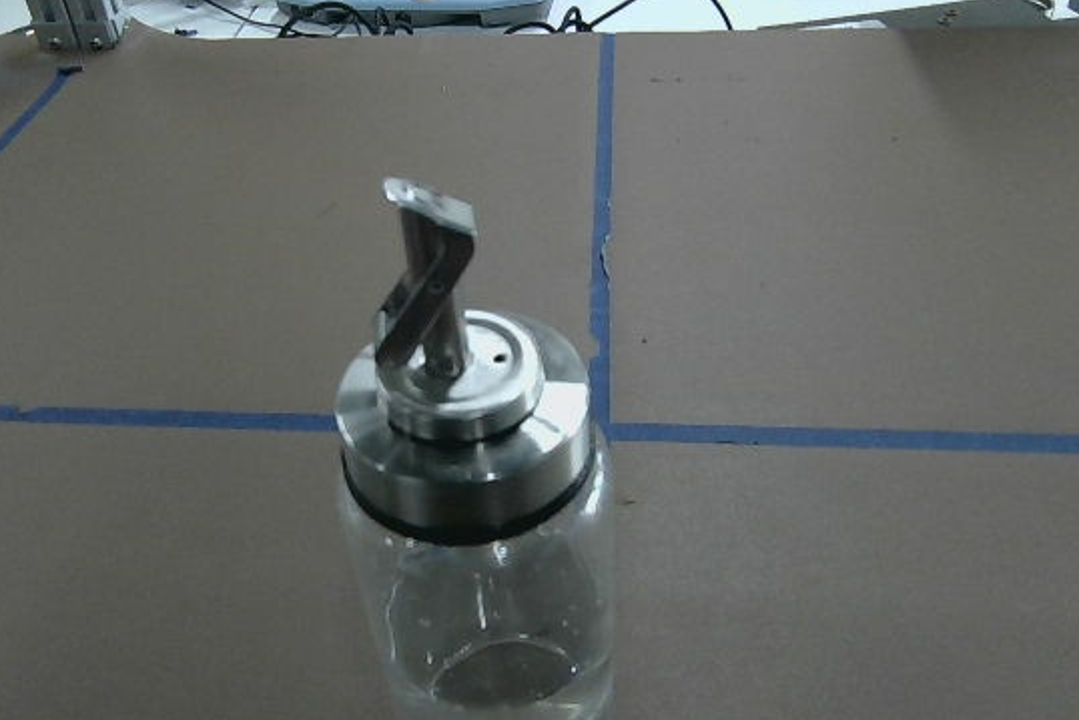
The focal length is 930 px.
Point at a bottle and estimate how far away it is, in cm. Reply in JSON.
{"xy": [476, 486], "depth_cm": 16.8}
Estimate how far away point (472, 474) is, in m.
0.168
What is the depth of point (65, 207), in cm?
55.3
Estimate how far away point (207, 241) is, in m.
0.518
